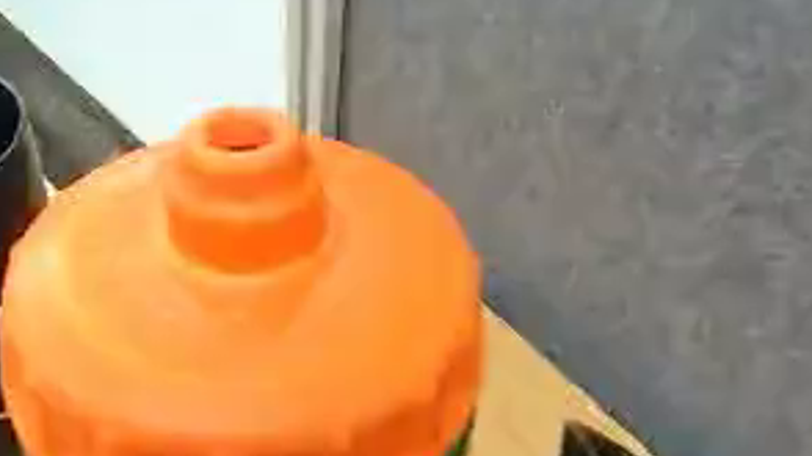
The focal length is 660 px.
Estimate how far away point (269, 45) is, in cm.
220.7
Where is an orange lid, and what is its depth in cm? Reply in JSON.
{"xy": [241, 316], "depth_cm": 8.1}
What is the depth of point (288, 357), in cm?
7.9
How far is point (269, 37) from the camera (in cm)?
225.4
